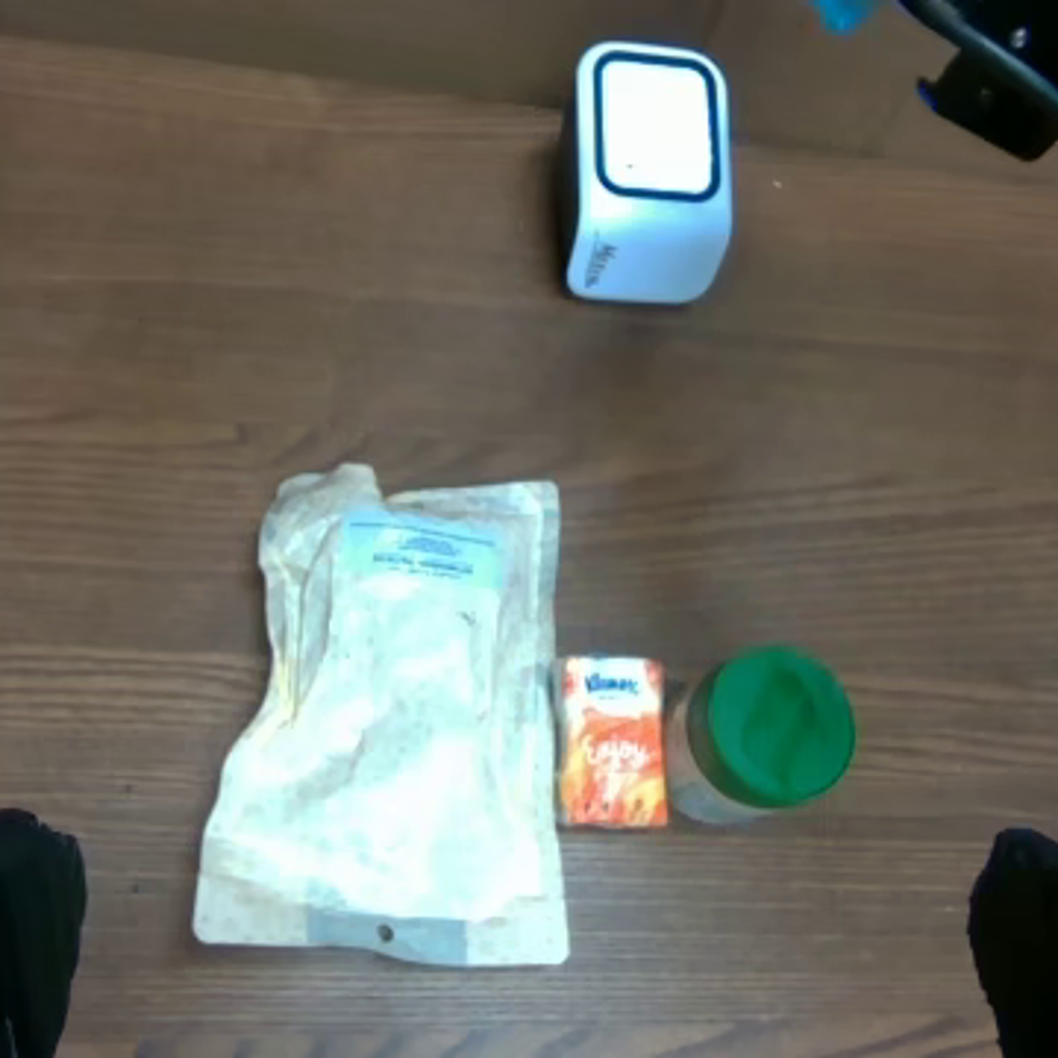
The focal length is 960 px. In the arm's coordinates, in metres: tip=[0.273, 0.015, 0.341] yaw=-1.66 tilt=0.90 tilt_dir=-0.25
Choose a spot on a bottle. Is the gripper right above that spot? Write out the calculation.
Bottle: pixel (759, 724)
Where the gripper would land: (352, 940)
Error right in the image: about 0.157 m
Error up in the image: about 0.082 m
Image right, in the arm's axes = (cos(yaw), sin(yaw)) = (cos(-1.66), sin(-1.66)) = (-0.089, -0.996)
Image up, in the arm's axes = (-sin(yaw), cos(yaw)) = (0.996, -0.089)
Move = error right * image right + error up * image up = 0.157 * (-0.089, -0.996) + 0.082 * (0.996, -0.089) = (0.068, -0.164) m
Goal = tip + move = (0.273, 0.015) + (0.068, -0.164) = (0.341, -0.149) m
Distance to move = sqrt(0.068^2 + (-0.164)^2) = 0.178 m
Lined up (within 0.02 m)? 0.178 >= 0.02, so no
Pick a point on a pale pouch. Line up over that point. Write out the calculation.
Pale pouch: pixel (380, 847)
Where the gripper would land: (352, 940)
Error right in the image: about 0.009 m
Error up in the image: about 0.036 m
Image right, in the arm's axes = (cos(yaw), sin(yaw)) = (cos(-1.66), sin(-1.66)) = (-0.089, -0.996)
Image up, in the arm's axes = (-sin(yaw), cos(yaw)) = (0.996, -0.089)
Move = error right * image right + error up * image up = 0.009 * (-0.089, -0.996) + 0.036 * (0.996, -0.089) = (0.035, -0.012) m
Goal = tip + move = (0.273, 0.015) + (0.035, -0.012) = (0.308, 0.003) m
Distance to move = sqrt(0.035^2 + (-0.012)^2) = 0.037 m
Already lined up (within 0.02 m)? 0.037 >= 0.02, so no
